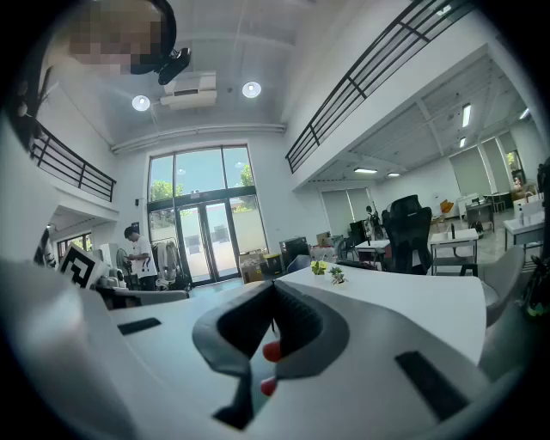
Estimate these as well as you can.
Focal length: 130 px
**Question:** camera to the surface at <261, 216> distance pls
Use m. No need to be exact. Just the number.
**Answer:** 3.9

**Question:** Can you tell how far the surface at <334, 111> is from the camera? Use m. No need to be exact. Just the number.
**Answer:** 2.1

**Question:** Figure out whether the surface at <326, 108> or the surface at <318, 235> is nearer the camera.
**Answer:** surface at <326, 108>

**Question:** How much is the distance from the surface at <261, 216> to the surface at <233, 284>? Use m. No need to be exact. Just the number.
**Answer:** 2.1

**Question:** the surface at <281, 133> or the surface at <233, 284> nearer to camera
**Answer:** surface at <233, 284>

